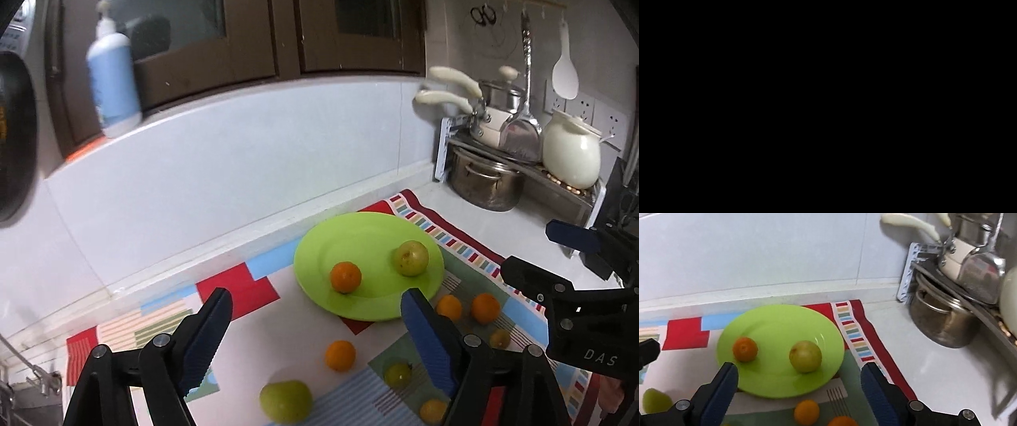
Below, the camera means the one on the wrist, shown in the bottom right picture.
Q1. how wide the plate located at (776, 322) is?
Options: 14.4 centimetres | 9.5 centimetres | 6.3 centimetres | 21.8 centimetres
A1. 21.8 centimetres

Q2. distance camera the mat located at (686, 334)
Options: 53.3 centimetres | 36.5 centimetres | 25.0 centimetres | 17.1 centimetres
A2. 36.5 centimetres

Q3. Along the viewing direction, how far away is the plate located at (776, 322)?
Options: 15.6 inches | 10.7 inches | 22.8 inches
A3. 15.6 inches

